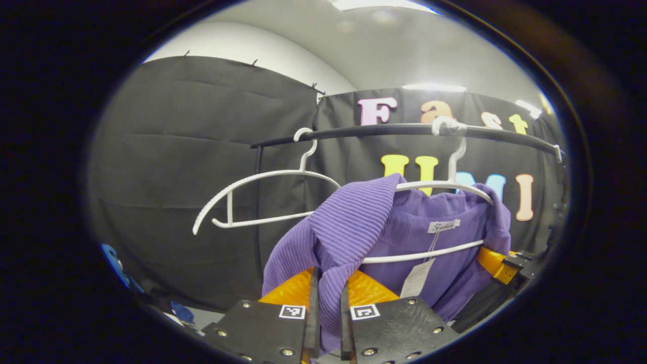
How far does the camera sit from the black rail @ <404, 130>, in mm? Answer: ~185 millimetres.
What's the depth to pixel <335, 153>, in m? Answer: ~1.075 metres.
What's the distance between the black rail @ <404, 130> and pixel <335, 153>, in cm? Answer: ~90.3 centimetres.
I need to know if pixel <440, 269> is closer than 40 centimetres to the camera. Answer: Yes.
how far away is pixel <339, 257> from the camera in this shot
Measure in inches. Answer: ~4.0 inches.
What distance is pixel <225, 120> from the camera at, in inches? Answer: ~28.6 inches.
